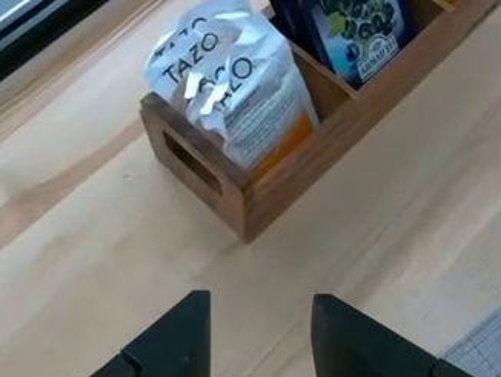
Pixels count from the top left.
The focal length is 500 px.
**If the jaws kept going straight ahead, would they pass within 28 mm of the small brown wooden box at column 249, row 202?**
yes

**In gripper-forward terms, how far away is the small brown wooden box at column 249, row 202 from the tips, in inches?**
5.4

